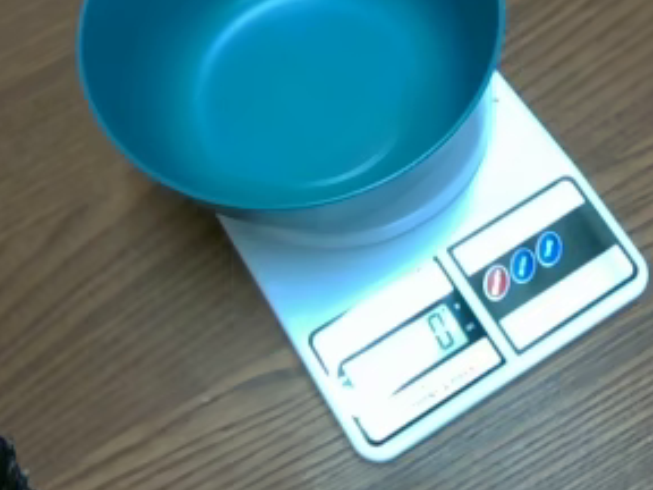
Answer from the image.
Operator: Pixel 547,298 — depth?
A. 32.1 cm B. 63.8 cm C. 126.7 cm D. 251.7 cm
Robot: A.
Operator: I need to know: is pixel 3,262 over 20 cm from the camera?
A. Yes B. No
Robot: A.
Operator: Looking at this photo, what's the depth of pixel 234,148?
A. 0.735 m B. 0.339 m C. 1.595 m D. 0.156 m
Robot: B.
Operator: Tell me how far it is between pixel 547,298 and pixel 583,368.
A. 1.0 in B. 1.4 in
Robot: B.
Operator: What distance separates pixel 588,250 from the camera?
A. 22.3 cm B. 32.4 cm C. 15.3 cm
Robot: B.
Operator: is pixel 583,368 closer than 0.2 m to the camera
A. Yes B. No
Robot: B.
